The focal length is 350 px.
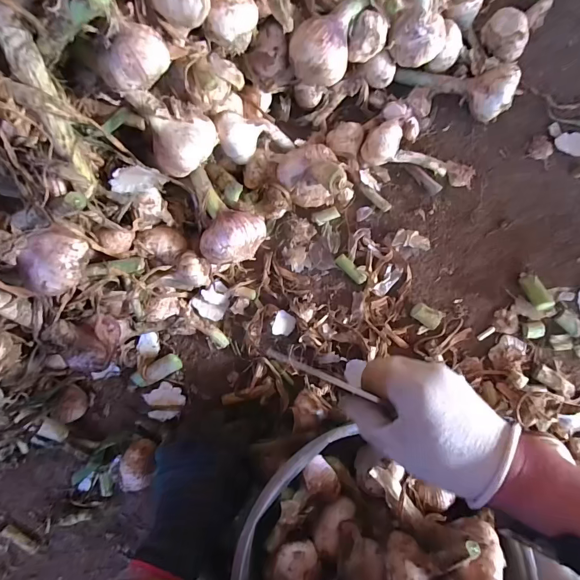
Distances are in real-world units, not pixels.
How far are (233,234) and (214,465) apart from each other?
0.747 feet

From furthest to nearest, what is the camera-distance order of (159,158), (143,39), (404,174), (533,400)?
(404,174)
(533,400)
(159,158)
(143,39)

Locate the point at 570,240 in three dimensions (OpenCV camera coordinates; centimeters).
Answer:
(34.4, -6.1, 43.6)

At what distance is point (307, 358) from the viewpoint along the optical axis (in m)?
0.45

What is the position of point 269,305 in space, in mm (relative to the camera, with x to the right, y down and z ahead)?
(-26, 20, 457)

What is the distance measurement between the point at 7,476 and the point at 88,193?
17.88 inches

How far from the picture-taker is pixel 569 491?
212 mm

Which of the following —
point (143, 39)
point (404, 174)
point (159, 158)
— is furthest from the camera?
point (404, 174)

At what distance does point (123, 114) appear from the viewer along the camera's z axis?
33.2 centimetres

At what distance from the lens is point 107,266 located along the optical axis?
357 mm

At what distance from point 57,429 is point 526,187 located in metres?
0.63

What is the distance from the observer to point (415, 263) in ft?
1.47

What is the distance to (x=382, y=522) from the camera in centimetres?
34.9

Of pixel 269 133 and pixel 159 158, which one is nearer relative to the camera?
pixel 159 158

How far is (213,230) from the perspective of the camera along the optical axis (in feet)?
1.19

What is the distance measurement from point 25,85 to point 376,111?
14.79 inches

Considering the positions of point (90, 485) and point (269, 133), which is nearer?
point (269, 133)

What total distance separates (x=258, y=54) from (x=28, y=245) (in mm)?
319

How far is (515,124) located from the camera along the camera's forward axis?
447mm

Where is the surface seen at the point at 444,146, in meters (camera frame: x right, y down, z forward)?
(0.199, -0.184, 0.457)

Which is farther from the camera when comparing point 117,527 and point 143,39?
point 117,527

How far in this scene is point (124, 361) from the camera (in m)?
0.46

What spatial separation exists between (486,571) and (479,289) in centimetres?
28.6
